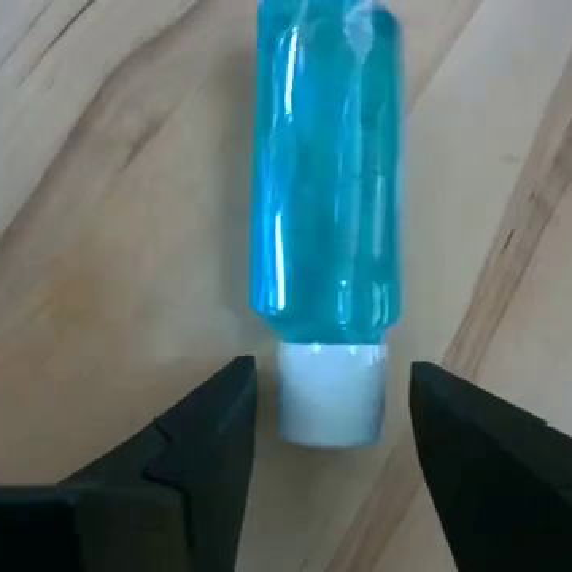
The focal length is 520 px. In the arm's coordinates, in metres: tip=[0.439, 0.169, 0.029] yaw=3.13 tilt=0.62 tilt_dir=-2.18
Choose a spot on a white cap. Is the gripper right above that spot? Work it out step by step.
White cap: pixel (331, 374)
Going straight down, the gripper lands at: (335, 380)
Offset right in the image ≈ -0.006 m
Offset up in the image ≈ 0.002 m
Image right, in the arm's axes = (cos(yaw), sin(yaw)) = (cos(3.13), sin(3.13)) = (-1.000, 0.012)
Image up, in the arm's axes = (-sin(yaw), cos(yaw)) = (-0.012, -1.000)
Move = offset right × image right + offset up × image up = -0.006 × (-1.000, 0.012) + 0.002 × (-0.012, -1.000) = (0.006, -0.002) m
Goal = tip + move = (0.439, 0.169) + (0.006, -0.002) = (0.445, 0.167) m
Distance to move = √(0.006² + (-0.002)²) = 0.006 m
Lined up (within 0.02 m)? 0.006 < 0.02, so yes
